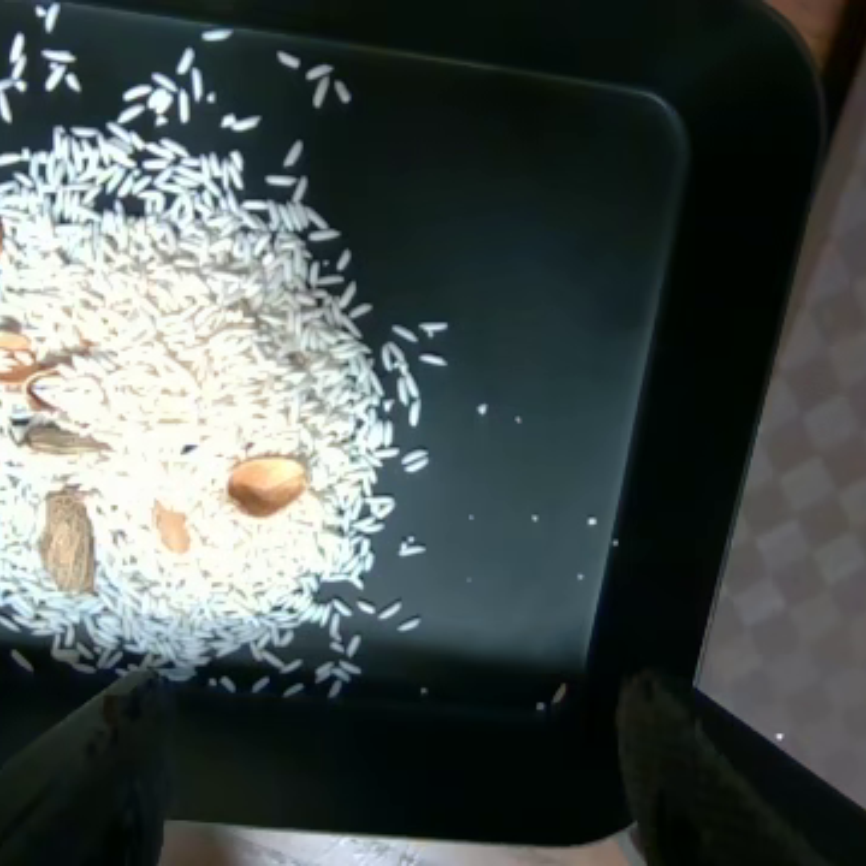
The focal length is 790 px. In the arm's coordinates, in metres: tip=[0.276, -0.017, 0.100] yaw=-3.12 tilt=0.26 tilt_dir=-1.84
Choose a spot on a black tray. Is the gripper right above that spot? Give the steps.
Black tray: pixel (583, 181)
Spot straight below the gripper: (358, 482)
Gap right in the picture ~ 0.054 m
Gap up in the picture ~ 0.074 m
Picture right, in the arm's axes = (cos(yaw), sin(yaw)) = (cos(-3.12), sin(-3.12)) = (-1.000, -0.022)
Picture up, in the arm's axes = (-sin(yaw), cos(yaw)) = (0.022, -1.000)
Move = gap right * picture right + gap up * picture up = 0.054 * (-1.000, -0.022) + 0.074 * (0.022, -1.000) = (-0.052, -0.075) m
Target = tip + move = (0.276, -0.017) + (-0.052, -0.075) = (0.224, -0.092) m
Length of the move = sqrt((-0.052)**2 + (-0.075)**2) = 0.091 m
Lined up (within 0.02 m)? 0.091 >= 0.02, so no
